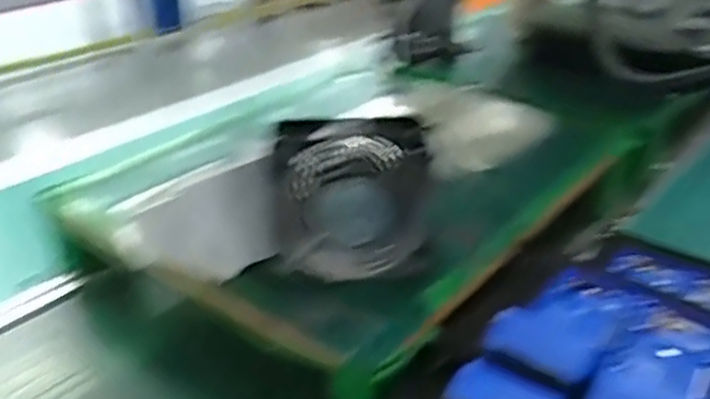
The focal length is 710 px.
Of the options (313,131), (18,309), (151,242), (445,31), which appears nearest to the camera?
(313,131)

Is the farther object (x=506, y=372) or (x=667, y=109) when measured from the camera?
(x=667, y=109)

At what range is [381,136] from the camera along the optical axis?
0.633 m

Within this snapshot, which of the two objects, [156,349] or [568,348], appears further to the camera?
[156,349]

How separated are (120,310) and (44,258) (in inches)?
18.37

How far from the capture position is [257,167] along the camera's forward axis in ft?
2.157

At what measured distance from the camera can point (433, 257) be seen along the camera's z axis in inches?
26.58

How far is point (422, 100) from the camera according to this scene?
3.650 ft

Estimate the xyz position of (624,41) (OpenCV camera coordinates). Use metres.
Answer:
(0.435, -0.254, 1.144)

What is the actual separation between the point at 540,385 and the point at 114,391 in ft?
1.808

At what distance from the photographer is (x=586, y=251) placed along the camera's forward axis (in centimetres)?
83.9

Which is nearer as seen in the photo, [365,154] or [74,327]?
[365,154]

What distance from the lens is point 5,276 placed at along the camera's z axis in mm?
1280

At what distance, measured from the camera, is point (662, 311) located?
67.7 cm

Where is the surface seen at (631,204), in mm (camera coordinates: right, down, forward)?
(386, 7, 991)

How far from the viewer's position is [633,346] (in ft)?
2.026

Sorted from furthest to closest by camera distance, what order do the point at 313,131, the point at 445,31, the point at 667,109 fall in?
1. the point at 445,31
2. the point at 667,109
3. the point at 313,131

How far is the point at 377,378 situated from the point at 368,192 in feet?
0.557

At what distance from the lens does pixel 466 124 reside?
112.7cm

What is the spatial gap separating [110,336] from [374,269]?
1.377ft

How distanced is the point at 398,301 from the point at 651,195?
536 mm

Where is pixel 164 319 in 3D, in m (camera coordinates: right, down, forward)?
(-0.244, 0.153, 0.907)

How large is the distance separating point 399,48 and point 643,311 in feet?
2.308
